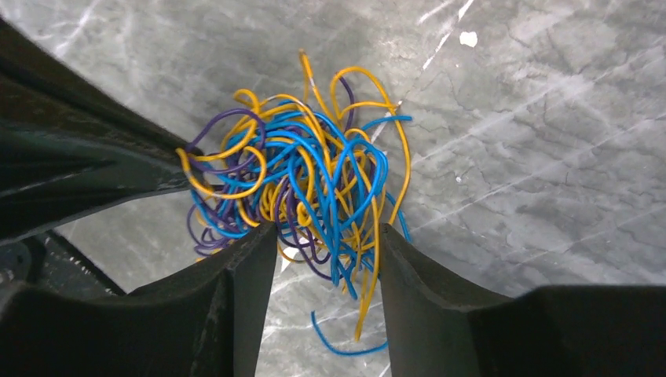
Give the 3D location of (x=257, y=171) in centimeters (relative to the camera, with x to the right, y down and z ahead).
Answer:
(-3.3, -0.6, 13.6)

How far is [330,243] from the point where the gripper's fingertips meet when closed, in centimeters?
1.7

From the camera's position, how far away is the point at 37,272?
26.3 cm

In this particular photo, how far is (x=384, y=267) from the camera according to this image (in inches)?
4.72

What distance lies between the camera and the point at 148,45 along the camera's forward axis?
0.631 feet

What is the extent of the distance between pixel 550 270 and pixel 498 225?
3.1cm

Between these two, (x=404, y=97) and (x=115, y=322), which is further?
(x=404, y=97)

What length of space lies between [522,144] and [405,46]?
0.218 feet

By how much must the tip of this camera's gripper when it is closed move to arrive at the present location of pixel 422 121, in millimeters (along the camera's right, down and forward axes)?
(44, -49, 7)

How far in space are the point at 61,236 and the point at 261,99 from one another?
0.679 ft

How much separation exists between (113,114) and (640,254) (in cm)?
21.2

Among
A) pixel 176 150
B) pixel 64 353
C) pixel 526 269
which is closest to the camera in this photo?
pixel 64 353

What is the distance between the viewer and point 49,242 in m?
0.256

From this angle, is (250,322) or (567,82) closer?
(250,322)

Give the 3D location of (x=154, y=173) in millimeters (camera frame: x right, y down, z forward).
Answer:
(-72, -5, 131)

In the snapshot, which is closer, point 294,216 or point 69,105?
point 69,105

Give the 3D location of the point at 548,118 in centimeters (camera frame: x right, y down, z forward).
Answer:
(8.7, -2.8, 14.1)

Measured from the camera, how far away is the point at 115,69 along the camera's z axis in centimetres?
20.3

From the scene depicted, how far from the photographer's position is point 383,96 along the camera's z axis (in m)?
0.157

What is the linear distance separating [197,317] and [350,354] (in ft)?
0.502

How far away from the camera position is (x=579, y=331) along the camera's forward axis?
3.0 centimetres

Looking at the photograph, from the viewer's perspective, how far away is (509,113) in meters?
0.145

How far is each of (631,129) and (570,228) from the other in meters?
0.045

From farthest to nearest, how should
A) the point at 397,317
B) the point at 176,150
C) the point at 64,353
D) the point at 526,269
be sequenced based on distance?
1. the point at 526,269
2. the point at 176,150
3. the point at 397,317
4. the point at 64,353

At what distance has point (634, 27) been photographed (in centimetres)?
12.6

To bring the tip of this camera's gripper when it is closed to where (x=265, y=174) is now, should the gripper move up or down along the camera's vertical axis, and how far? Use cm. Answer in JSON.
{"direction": "up", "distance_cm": 2.3}

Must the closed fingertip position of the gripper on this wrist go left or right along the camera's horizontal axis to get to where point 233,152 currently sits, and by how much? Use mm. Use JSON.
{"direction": "left", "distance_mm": 36}
